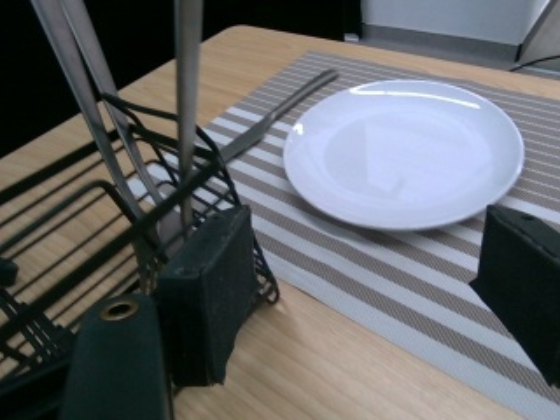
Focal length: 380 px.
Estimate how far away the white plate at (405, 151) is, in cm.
31.3
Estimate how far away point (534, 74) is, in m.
1.51
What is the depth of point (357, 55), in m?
0.49
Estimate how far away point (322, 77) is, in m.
0.44
